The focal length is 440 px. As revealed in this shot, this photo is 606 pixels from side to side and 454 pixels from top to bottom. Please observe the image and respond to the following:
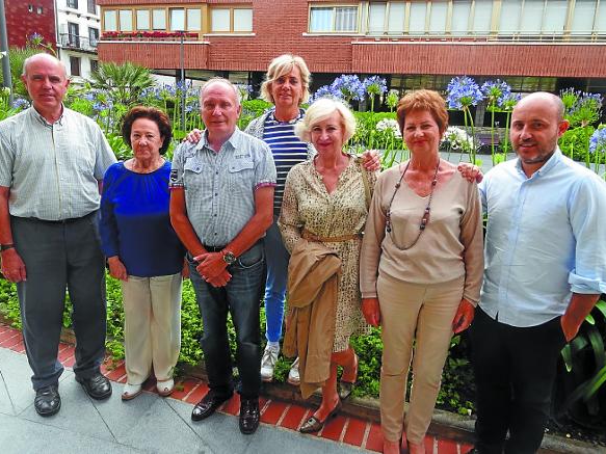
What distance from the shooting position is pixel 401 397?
240cm

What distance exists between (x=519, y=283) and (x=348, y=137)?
44.8 inches

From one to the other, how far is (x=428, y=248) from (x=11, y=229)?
2.42m

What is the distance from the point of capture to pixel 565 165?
1979 millimetres

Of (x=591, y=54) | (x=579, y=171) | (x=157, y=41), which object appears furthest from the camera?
(x=157, y=41)

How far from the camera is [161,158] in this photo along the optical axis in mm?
2799

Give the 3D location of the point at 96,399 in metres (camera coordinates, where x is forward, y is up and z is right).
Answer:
(2.91, -1.14, -1.37)

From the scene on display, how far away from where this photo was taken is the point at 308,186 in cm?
243

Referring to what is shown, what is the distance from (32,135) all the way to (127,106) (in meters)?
6.15

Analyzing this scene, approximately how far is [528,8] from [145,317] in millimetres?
22204

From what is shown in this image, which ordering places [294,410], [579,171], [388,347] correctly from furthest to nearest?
[294,410]
[388,347]
[579,171]

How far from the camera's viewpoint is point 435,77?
2112 centimetres

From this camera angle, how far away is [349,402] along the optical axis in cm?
285

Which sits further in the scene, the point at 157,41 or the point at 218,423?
the point at 157,41

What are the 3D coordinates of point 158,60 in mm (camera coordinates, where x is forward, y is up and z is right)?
(23626, 8944, -7769)

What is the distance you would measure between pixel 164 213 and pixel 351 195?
113 centimetres

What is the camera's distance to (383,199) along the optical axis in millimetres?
2284

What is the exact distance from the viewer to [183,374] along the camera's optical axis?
321cm

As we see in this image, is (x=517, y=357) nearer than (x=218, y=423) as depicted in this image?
Yes

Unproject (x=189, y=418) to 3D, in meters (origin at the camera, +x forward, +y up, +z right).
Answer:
(2.75, -1.20, -0.71)

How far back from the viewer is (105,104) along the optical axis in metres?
7.19

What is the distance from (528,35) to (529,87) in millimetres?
2322
